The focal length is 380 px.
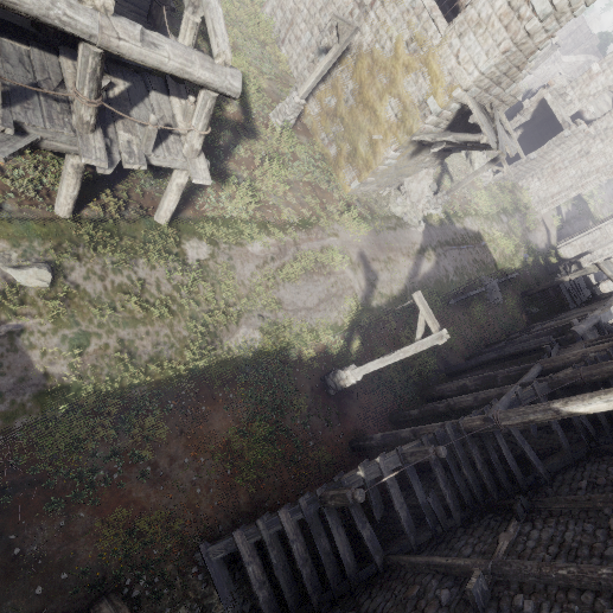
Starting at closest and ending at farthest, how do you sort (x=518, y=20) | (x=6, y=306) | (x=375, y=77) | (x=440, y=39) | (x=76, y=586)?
(x=76, y=586), (x=6, y=306), (x=518, y=20), (x=440, y=39), (x=375, y=77)

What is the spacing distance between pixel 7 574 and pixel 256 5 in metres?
25.7

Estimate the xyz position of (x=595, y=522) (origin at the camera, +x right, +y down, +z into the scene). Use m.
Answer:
(5.83, 4.35, 7.06)

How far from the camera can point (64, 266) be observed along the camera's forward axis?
974 cm

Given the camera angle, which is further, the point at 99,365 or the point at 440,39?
the point at 440,39

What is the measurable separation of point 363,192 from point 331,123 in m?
3.53

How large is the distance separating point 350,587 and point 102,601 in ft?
16.8

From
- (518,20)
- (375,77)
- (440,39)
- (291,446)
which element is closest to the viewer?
(291,446)

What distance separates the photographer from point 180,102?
10696mm

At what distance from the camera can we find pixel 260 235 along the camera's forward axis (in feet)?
46.5

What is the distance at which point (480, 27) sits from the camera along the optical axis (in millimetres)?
13377

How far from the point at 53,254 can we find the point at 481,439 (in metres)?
11.7

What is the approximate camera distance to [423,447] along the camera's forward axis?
898 centimetres

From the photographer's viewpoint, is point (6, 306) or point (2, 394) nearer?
point (2, 394)

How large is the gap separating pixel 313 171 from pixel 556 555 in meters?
16.2

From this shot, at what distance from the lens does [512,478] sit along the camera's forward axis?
9.72 metres

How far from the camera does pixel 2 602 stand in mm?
6726

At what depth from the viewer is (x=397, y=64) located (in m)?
15.6

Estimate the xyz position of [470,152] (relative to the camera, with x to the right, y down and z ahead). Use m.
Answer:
(12.71, -11.83, 29.09)

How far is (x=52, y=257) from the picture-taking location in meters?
9.67

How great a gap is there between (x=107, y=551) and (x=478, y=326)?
19.4 m

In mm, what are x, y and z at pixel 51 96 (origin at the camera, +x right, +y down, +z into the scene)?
(-5322, -4384, 8577)

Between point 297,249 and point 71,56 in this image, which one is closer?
point 71,56
